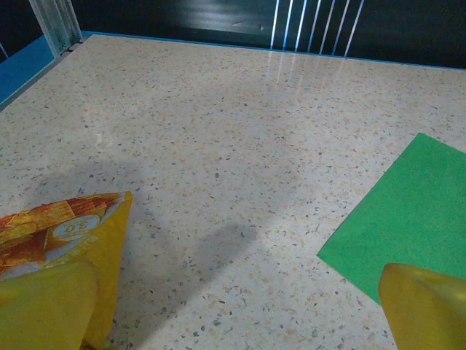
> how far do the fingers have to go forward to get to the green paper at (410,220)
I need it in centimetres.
About 10.4 cm along the axis.
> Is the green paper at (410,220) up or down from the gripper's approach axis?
Move the gripper down.
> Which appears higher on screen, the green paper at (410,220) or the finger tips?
The green paper at (410,220) is higher in the photo.
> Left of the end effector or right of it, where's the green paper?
Right for the green paper.
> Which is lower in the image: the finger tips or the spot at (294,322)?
The spot at (294,322) is lower in the image.
